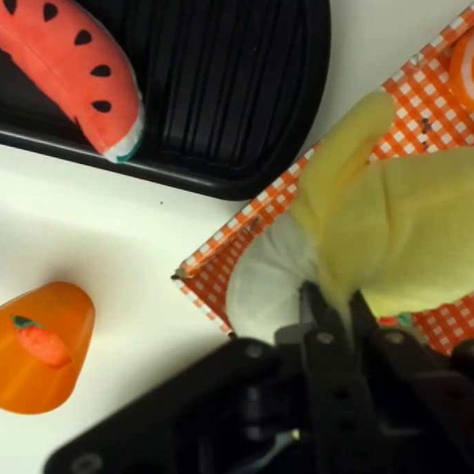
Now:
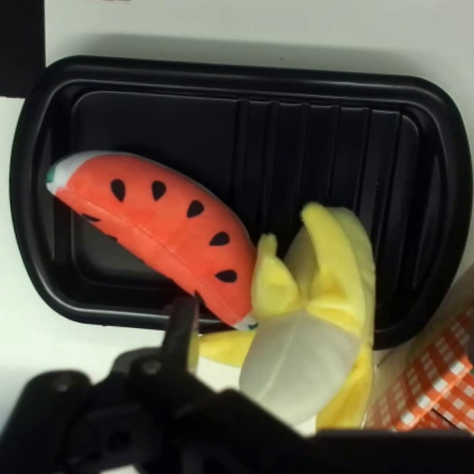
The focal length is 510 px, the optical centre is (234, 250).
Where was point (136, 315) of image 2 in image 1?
[21, 137]
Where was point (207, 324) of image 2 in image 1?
[79, 149]
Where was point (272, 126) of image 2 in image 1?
out of view
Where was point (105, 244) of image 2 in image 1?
[2, 64]
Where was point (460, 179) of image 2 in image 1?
[320, 44]
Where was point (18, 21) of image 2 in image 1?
out of view
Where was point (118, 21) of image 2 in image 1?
out of view
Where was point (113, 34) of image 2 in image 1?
out of view
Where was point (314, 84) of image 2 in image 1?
out of view
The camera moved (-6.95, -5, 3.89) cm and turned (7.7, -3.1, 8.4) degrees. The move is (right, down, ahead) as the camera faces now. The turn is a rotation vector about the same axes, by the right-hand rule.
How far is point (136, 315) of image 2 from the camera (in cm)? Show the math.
In image 1: (21, 137)
Lens distortion: small
Without the rotation = (21, 137) rotated by (-7.7, 3.1, -8.4) degrees = (47, 238)
Disparity in x = 47 - 136 = -89 px
Pixels from centre = 47 - 234 = -187 px
Depth = (focal length * move right - pixels from centre * move ahead) / disparity = (510 * (-6.95) - (-187) * 3.89) / (-89) = (-3544.5 - (-727.43)) / (-89) = -2817.07 / (-89) = 31.7 cm
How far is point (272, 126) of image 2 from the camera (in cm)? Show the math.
In image 1: out of view, so can't triangulate
Depth by eye ~ 30.1 cm
